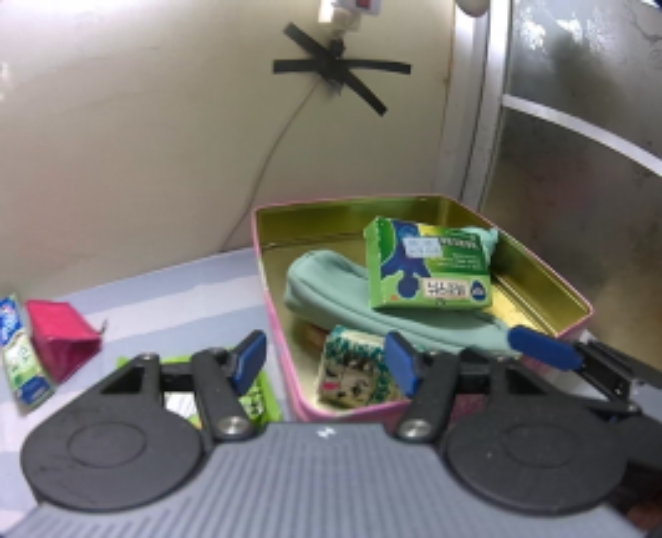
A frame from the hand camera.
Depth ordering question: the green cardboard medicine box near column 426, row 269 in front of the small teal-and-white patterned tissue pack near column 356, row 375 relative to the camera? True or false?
False
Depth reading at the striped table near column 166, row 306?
That's 12.9 inches.
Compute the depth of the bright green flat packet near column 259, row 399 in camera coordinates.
About 8.3 inches from the camera.
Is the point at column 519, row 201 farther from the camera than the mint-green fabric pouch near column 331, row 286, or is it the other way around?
Farther: the point at column 519, row 201
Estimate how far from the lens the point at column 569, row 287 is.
Approximately 10.4 inches.
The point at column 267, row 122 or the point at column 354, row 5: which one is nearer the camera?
The point at column 354, row 5 is closest.
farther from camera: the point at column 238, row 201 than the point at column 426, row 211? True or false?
False
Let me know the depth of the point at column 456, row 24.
The camera is 15.8 inches from the point at column 456, row 24.
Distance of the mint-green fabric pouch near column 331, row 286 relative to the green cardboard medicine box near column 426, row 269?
Around 3.4 inches.
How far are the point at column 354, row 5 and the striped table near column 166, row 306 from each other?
approx 16.7 inches
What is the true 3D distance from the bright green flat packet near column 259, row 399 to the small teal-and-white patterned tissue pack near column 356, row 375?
They're about 2.9 inches apart.
